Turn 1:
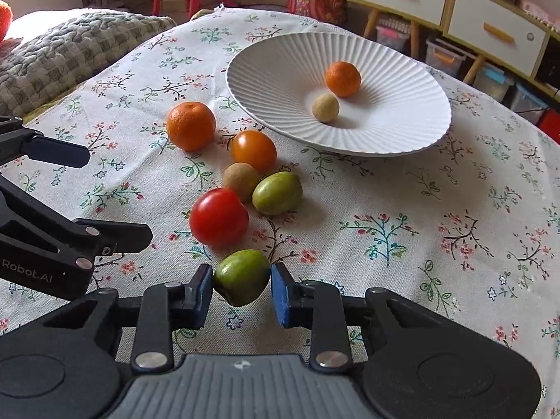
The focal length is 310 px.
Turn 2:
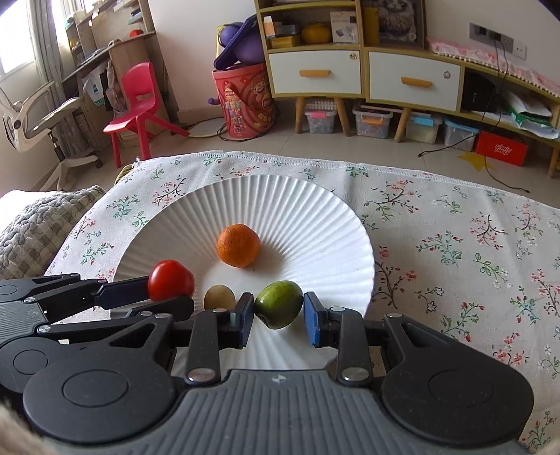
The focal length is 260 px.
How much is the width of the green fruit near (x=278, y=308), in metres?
0.028 m.

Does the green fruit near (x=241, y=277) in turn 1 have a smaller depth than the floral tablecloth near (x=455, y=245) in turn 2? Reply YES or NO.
YES.

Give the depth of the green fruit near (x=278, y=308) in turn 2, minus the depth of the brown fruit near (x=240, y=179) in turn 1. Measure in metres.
-0.074 m.

